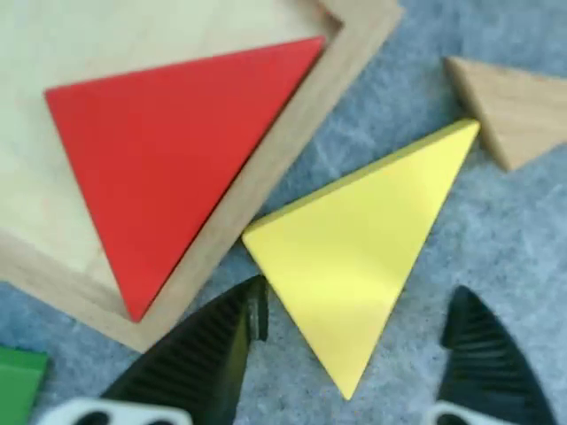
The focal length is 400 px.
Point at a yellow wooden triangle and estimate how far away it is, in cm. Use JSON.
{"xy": [363, 257], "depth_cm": 10.9}
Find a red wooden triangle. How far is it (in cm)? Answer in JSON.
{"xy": [169, 150], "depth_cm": 10.2}
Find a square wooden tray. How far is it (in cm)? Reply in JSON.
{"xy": [292, 124], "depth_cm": 10.0}
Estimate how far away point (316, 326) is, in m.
0.12
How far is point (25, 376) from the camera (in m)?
0.13
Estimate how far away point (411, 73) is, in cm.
10.2
